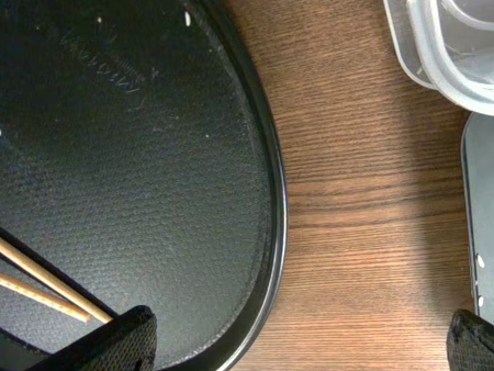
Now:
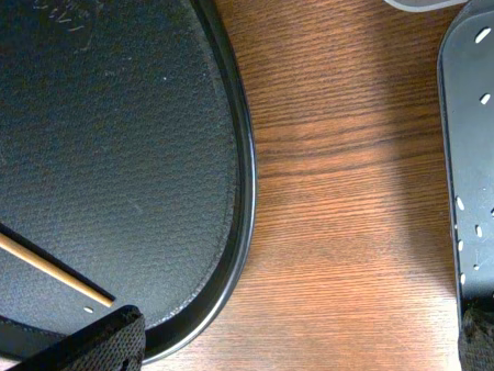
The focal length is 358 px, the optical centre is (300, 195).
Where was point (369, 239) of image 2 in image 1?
[391, 290]
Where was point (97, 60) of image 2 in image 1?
[147, 118]
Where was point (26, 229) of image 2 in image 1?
[65, 264]
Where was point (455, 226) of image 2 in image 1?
[475, 282]
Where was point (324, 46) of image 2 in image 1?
[355, 113]
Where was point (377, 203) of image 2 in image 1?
[400, 256]
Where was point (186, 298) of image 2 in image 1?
[210, 337]
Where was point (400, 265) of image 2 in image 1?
[420, 316]
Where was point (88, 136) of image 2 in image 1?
[132, 183]
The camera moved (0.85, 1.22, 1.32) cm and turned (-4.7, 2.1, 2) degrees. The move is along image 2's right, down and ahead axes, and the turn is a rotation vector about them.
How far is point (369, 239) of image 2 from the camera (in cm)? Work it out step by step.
Same point in image 1: (391, 290)
Lens distortion: small
Corrected for the turn = (391, 290) rotated by (4.7, -2.1, -2) degrees = (378, 256)
Parallax in y = 256 − 239 = 17 px
Pixels from centre = 256 − 195 = 61 px
Depth = (focal length × move down − pixels from centre × move ahead) ÷ parallax = (358 × 1.22 − 61 × 1.32) ÷ 17 = (436.76 − 80.52) ÷ 17 = 356.24 ÷ 17 = 21.0 cm
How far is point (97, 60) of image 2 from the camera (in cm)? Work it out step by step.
Same point in image 1: (147, 118)
Lens distortion: small
Corrected for the turn = (147, 118) rotated by (4.7, -2.1, -2) degrees = (125, 91)
Parallax in y = 91 − 60 = 31 px
Pixels from centre = 91 − 195 = -104 px
Depth = (focal length × move down − pixels from centre × move ahead) ÷ parallax = (358 × 1.22 − (-104) × 1.32) ÷ 31 = (436.76 − (-137.28)) ÷ 31 = 574.04 ÷ 31 = 18.5 cm
